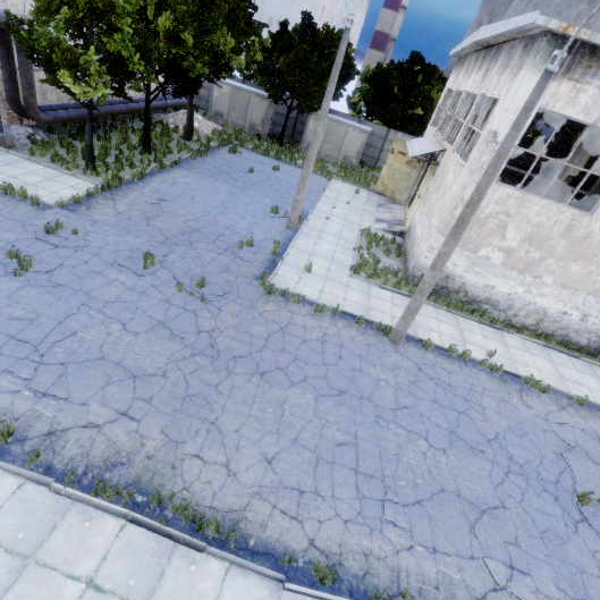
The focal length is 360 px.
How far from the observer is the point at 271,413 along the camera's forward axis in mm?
9179

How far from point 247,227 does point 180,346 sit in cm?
889

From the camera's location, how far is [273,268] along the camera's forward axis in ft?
49.5

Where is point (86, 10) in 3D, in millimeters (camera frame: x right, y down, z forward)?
(-8173, -11064, 13782)

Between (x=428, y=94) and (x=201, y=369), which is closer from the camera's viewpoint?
(x=201, y=369)

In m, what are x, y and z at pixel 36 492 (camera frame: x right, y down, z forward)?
(-4.72, 3.46, 6.34)

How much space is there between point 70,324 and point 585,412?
55.6 feet

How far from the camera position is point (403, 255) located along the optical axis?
65.9 ft

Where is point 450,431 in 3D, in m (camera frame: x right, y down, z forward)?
(4.29, 3.76, 10.44)

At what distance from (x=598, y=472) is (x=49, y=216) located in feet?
66.1

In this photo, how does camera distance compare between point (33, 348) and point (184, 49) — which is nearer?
point (33, 348)

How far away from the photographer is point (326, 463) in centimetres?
849

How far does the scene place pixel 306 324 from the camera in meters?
12.6

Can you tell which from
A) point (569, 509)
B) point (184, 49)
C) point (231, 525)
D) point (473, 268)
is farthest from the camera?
point (184, 49)

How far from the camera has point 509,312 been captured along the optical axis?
1640cm

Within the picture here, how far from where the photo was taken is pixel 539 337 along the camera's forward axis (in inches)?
656

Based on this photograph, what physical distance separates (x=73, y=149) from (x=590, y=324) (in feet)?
83.5

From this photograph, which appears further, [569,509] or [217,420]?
[569,509]

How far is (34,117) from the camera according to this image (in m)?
18.3

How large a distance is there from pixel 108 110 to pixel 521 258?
2507 centimetres

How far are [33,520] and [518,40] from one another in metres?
20.3

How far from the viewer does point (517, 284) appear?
618 inches

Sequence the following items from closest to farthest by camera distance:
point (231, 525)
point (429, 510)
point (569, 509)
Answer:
point (231, 525)
point (429, 510)
point (569, 509)
